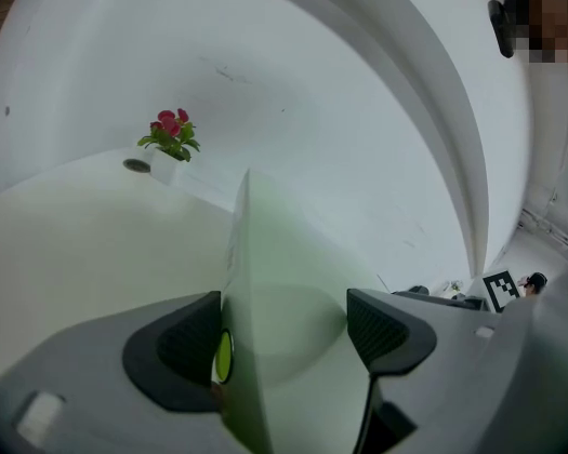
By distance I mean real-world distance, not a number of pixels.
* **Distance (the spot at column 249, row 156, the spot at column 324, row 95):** 28 cm
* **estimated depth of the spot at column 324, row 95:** 37 cm
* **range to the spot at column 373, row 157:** 50 cm
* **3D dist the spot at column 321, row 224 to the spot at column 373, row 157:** 31 cm
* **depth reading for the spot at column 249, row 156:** 42 cm
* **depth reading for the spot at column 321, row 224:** 59 cm
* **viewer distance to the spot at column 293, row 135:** 42 cm
